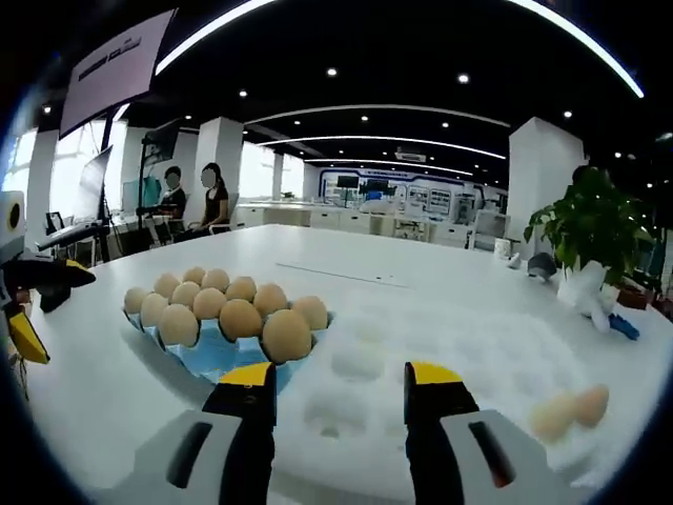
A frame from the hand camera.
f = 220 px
> Quick one: the point at (270, 196) nearer the lens than the egg tray near (216, 352)?
no
> Quick one: the point at (263, 210) nearer the lens than the white tray near (442, 358)?
no
> Quick one: the point at (281, 409) nearer the lens than the point at (378, 259)?
yes
